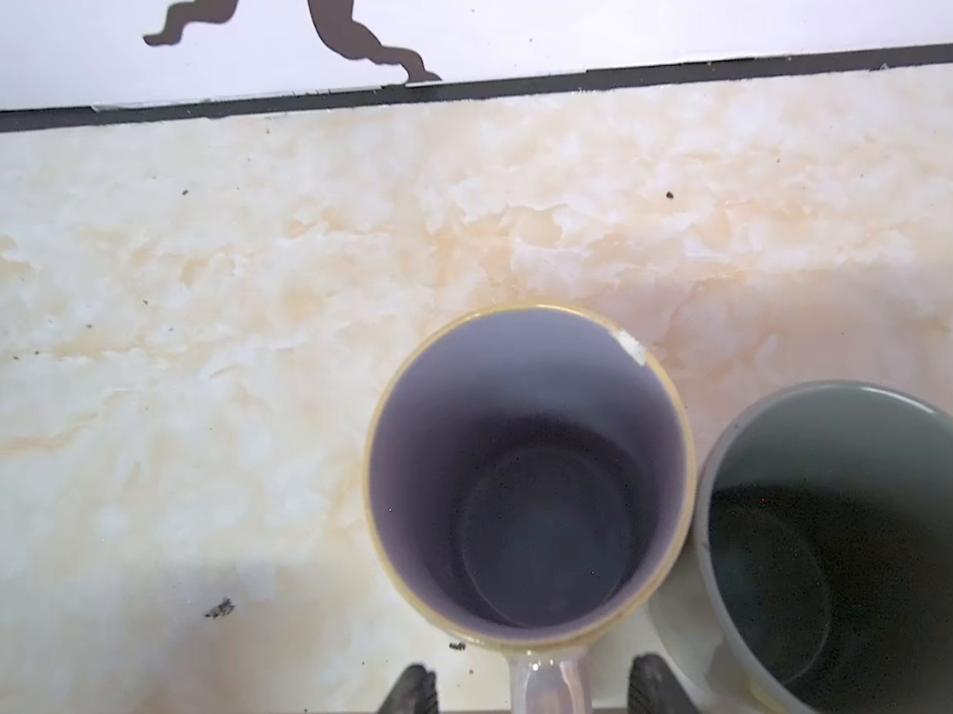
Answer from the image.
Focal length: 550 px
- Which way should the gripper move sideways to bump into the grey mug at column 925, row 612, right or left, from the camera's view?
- Right.
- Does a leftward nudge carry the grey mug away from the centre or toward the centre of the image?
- Toward the centre.
